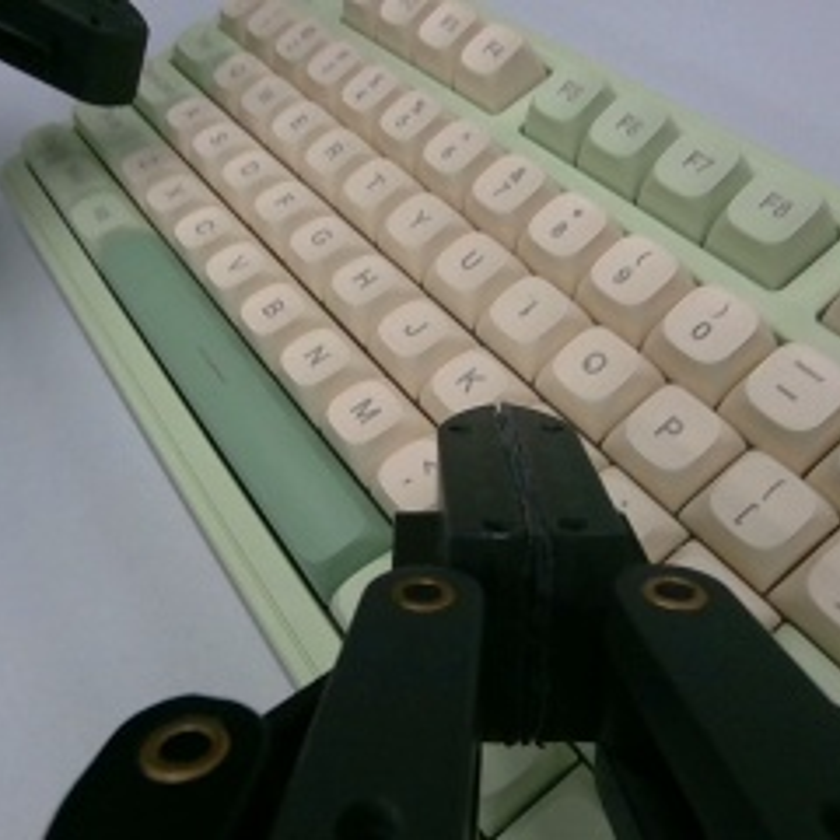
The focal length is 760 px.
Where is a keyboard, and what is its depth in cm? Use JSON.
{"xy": [393, 225], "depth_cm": 17.3}
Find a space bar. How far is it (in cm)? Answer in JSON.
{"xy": [327, 523], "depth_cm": 13.9}
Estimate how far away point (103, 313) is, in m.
0.19
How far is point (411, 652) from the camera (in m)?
0.06
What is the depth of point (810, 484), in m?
0.12
